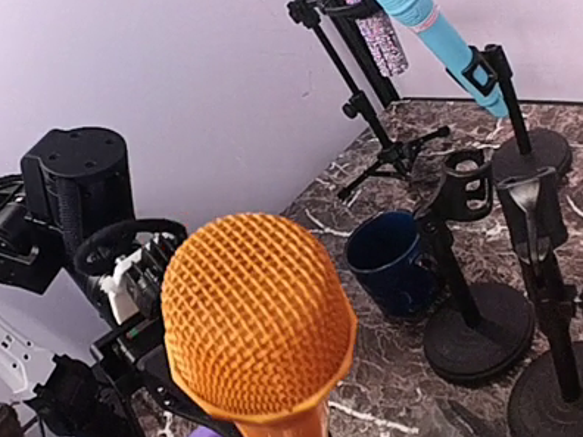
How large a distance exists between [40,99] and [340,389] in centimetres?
57.7

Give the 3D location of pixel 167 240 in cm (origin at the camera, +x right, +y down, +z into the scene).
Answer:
(-5.7, 1.1, 22.8)

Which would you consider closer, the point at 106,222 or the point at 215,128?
the point at 106,222

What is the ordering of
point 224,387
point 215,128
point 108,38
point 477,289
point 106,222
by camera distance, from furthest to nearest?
point 215,128
point 108,38
point 477,289
point 106,222
point 224,387

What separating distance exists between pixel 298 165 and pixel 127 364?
684 millimetres

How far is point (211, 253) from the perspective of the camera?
0.373 feet

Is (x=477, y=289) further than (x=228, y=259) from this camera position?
Yes

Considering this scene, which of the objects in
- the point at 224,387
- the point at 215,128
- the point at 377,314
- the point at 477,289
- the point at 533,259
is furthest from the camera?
the point at 215,128

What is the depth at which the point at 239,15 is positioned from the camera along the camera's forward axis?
0.814 metres

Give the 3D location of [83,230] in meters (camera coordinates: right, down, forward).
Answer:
(-0.130, 0.009, 0.298)

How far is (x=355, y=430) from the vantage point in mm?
458

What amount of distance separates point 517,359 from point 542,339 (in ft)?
0.102

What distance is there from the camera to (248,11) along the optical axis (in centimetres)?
82.1

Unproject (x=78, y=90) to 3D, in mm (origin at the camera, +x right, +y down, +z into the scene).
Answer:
(-320, -193, 698)

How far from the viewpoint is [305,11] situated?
571 mm

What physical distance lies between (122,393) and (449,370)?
28.9 centimetres

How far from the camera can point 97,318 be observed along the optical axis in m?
0.787

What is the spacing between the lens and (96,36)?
0.695 m

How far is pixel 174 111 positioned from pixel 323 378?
73.1 cm

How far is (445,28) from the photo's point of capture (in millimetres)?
457

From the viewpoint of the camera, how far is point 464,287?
1.391 feet

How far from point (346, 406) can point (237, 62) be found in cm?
58.8

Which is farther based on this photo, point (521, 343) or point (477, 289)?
point (477, 289)
